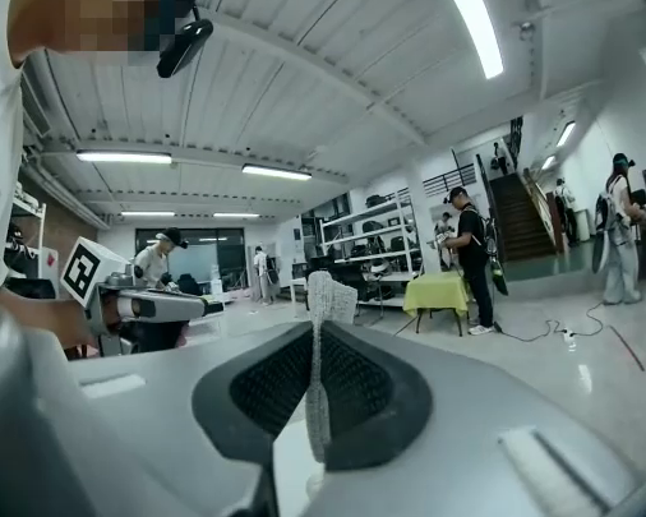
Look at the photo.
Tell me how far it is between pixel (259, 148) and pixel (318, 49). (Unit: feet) 6.0ft
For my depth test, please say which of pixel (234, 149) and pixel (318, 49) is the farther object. pixel (234, 149)
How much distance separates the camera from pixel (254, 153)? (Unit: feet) 9.1ft
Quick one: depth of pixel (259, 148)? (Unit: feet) 8.8ft
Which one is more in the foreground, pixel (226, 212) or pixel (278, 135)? pixel (278, 135)
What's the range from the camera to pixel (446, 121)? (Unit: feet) 7.7ft
